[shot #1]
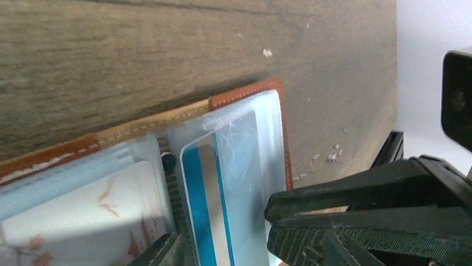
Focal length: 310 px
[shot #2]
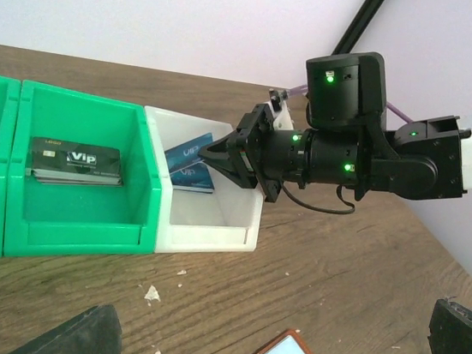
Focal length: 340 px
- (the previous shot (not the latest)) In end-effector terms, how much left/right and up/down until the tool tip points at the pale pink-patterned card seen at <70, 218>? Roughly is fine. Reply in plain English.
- Centering the claw on the pale pink-patterned card seen at <70, 218> means moving it 42 millimeters to the left and 26 millimeters up.
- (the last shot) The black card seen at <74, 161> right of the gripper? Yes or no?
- no
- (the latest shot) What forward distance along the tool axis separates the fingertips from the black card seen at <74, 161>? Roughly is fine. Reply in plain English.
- Depth-wise, along the approach, the black card seen at <74, 161> lies in front of the fingers by 293 millimeters.
